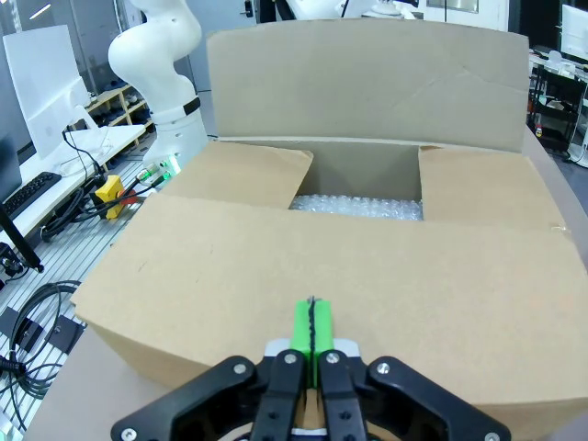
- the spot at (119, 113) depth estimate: 267.9 centimetres
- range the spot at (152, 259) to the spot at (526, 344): 24.0 centimetres
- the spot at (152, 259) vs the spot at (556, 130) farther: the spot at (556, 130)
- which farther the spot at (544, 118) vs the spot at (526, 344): the spot at (544, 118)
